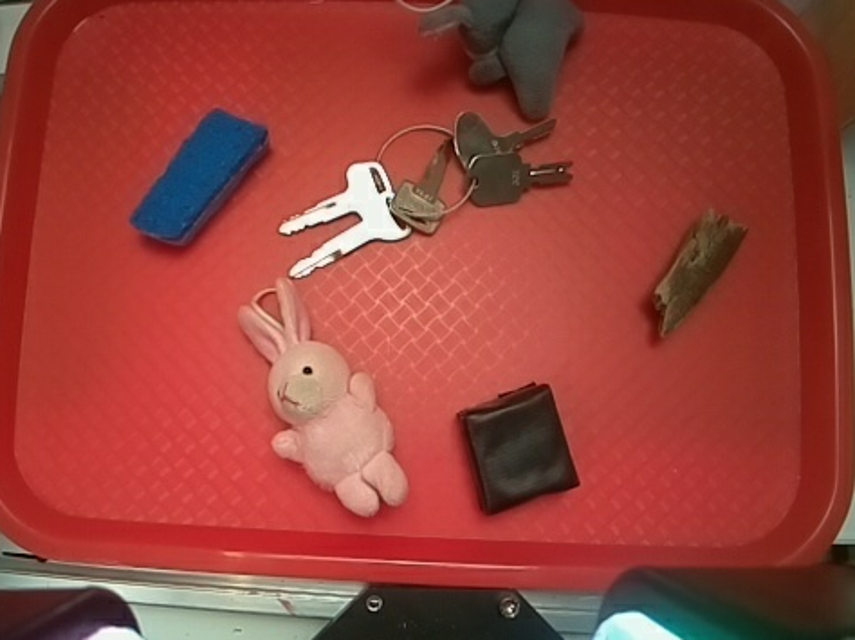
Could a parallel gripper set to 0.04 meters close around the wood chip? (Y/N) Y.
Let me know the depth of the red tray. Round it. I'd estimate 0.29 meters.
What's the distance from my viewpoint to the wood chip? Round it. I'd say 0.28 meters.
